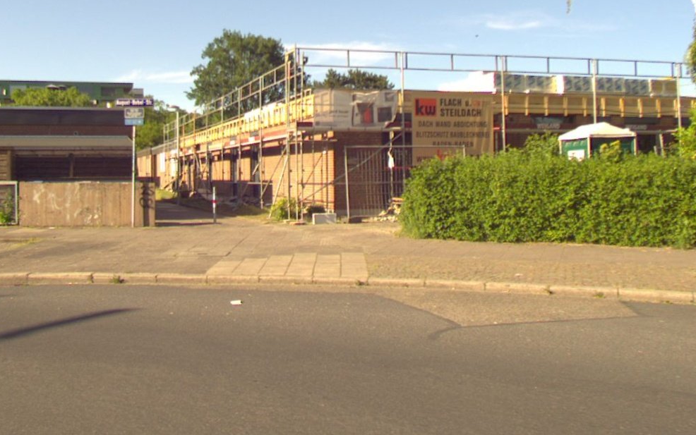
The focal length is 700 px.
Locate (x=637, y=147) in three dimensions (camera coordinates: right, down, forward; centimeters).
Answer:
(541, -132, 1428)

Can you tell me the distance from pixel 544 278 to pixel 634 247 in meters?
3.36

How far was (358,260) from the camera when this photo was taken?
438 inches

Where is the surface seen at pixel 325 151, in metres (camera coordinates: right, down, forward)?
(-0.65, -1.80, 19.81)

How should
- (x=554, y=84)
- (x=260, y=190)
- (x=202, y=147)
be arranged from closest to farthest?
(x=554, y=84), (x=260, y=190), (x=202, y=147)

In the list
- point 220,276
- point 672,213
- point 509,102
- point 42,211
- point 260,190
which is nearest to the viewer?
point 220,276

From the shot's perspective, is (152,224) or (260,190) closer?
(152,224)

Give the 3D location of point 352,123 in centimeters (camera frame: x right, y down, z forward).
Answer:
(9, -243, 1861)

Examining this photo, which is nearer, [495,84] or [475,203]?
[475,203]

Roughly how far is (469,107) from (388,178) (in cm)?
291

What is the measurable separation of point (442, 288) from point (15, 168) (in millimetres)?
14878

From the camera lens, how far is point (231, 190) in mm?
31417

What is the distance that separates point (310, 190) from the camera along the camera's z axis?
21.2m

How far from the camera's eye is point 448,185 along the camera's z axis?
14453 mm

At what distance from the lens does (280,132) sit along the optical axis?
20.7m

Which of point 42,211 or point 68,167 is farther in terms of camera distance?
point 68,167

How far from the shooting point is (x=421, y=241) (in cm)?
1360

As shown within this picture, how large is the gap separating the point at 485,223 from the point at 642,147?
3202mm

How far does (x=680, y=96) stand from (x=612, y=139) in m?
9.67

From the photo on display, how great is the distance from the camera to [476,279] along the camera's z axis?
9620mm

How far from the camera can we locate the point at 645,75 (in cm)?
2470

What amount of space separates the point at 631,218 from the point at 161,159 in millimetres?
43336

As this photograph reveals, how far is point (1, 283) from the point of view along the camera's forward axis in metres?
9.69
